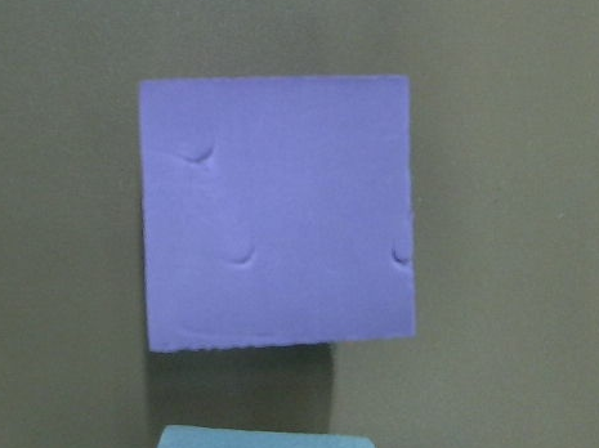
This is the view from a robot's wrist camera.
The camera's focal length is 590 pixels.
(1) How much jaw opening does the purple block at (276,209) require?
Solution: It measures about 0.061 m.
